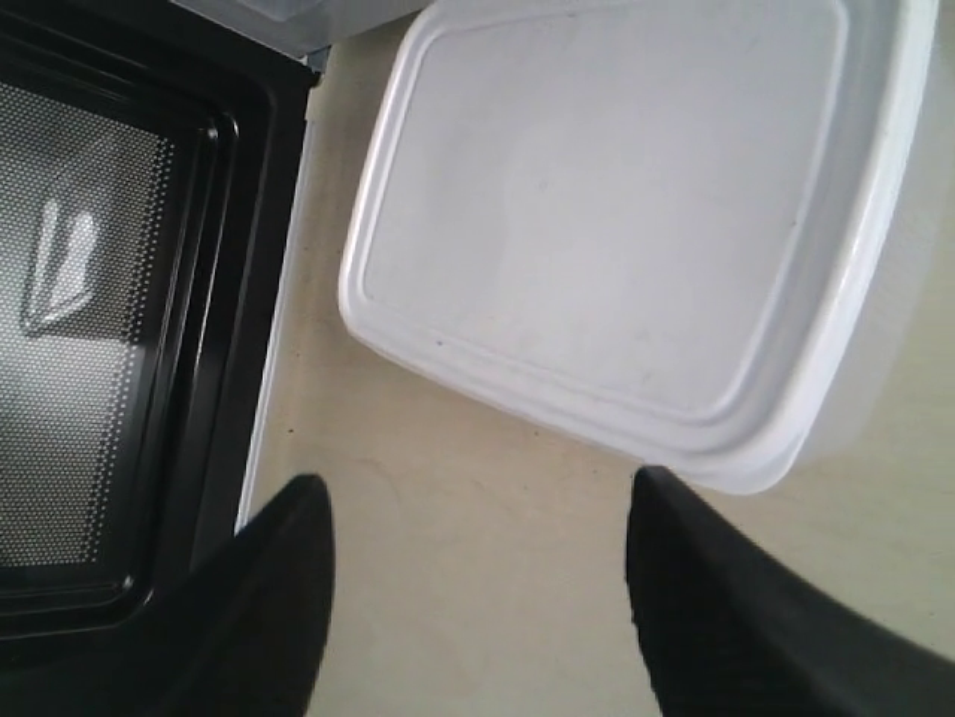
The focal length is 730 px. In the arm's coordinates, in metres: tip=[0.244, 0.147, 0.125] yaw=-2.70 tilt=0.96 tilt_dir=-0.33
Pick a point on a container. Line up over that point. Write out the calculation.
Container: pixel (611, 226)
Spot straight below the gripper: (802, 526)
Error right in the image ≈ -0.024 m
Error up in the image ≈ 0.082 m
Image right, in the arm's axes = (cos(yaw), sin(yaw)) = (cos(-2.70), sin(-2.70)) = (-0.904, -0.427)
Image up, in the arm's axes = (-sin(yaw), cos(yaw)) = (0.427, -0.904)
Move = error right · image right + error up · image up = -0.024 · (-0.904, -0.427) + 0.082 · (0.427, -0.904) = (0.057, -0.064) m
Goal = tip + move = (0.244, 0.147) + (0.057, -0.064) = (0.301, 0.083) m
Length of the move = √(0.057² + (-0.064)²) = 0.086 m
Lined up already (within 0.02 m)? 0.086 ≥ 0.02, so no
